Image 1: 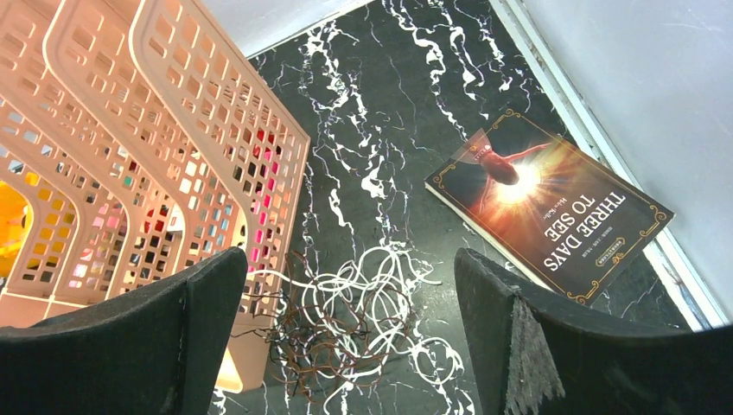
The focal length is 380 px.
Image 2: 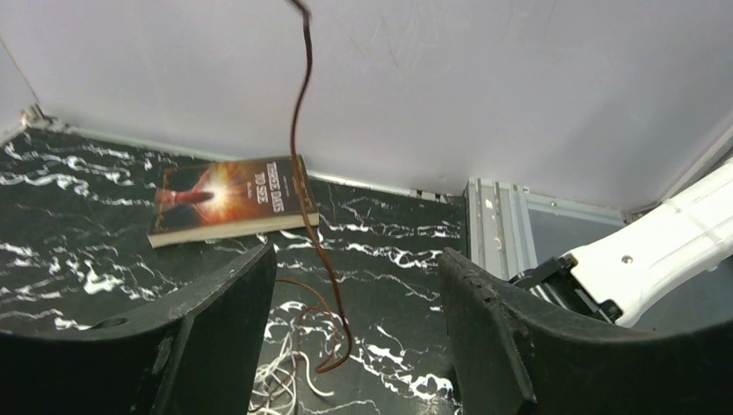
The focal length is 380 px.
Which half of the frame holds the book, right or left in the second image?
Left.
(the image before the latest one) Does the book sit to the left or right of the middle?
Right.
